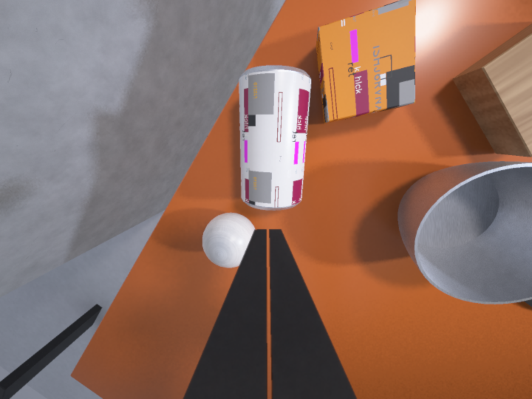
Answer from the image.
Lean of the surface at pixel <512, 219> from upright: 18°
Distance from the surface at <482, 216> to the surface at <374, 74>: 19.4 centimetres
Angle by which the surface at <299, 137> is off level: 56°
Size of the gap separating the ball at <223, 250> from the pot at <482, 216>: 15.3 centimetres
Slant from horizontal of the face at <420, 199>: 84°
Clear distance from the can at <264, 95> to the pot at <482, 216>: 10.0 centimetres
